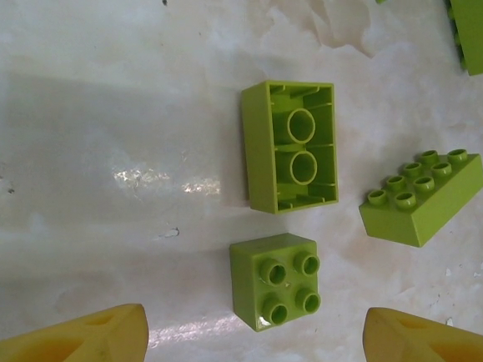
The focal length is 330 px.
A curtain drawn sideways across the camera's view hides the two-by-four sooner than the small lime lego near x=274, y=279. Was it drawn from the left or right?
right
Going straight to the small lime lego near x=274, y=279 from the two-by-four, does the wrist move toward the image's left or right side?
left
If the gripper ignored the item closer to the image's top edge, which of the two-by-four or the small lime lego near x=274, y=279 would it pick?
the small lime lego
